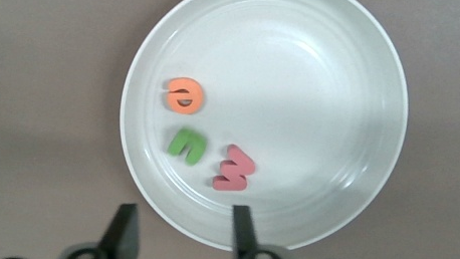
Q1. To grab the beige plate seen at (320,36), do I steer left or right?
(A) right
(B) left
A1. A

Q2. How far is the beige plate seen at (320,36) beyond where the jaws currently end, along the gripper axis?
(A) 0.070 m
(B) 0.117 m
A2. B

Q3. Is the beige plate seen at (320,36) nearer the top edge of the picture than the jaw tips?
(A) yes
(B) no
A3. A

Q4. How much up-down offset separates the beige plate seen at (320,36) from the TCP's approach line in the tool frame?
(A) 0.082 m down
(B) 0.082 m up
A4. B

